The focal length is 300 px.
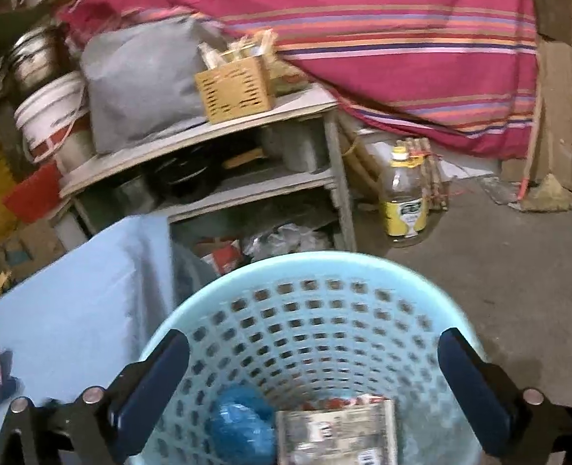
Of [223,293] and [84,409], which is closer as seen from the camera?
[84,409]

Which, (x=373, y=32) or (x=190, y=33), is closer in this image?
(x=190, y=33)

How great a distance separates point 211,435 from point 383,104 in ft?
3.499

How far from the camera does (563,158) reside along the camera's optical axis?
94.2 centimetres

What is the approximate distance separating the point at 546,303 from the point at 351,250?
65.2 cm

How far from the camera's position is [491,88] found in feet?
2.958

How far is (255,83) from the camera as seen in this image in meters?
0.618

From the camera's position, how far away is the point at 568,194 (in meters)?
0.915

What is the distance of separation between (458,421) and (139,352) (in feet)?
0.919

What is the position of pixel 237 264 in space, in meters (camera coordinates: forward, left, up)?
(0.960, 0.156, -0.100)

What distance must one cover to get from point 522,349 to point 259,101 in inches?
36.11

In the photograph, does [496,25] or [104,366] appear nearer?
[104,366]

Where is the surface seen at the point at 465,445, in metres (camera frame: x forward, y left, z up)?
(0.122, -0.103, -0.124)

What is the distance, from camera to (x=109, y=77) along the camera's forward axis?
65.0 cm

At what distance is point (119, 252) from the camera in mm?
416

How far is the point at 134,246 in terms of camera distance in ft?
1.411

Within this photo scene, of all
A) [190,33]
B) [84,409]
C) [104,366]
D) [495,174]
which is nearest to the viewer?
[84,409]

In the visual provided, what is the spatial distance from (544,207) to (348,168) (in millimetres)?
875

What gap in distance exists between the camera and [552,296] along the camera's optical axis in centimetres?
66.2

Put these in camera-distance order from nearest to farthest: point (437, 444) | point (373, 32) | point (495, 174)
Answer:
1. point (437, 444)
2. point (373, 32)
3. point (495, 174)

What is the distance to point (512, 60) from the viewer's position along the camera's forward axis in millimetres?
821

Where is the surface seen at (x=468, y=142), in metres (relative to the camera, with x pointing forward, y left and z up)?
(1.051, -0.742, 0.383)

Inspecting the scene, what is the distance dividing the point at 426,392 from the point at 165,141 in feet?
2.420
